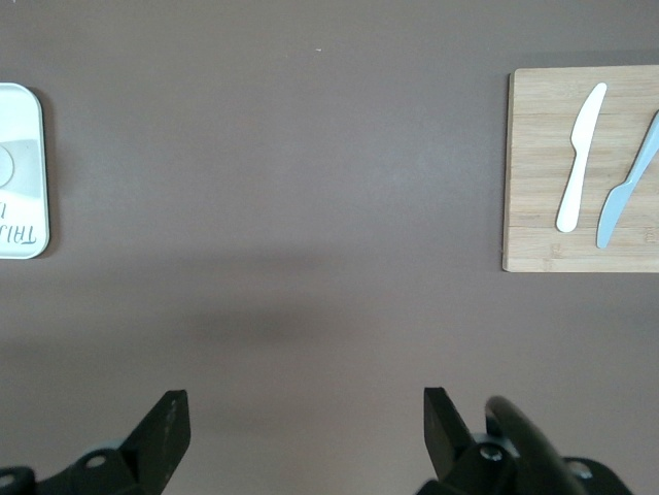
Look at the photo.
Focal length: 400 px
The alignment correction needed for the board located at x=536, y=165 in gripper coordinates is 25.5 centimetres to the right and 12.2 centimetres up.
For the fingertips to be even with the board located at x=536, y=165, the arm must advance 31.6 centimetres.
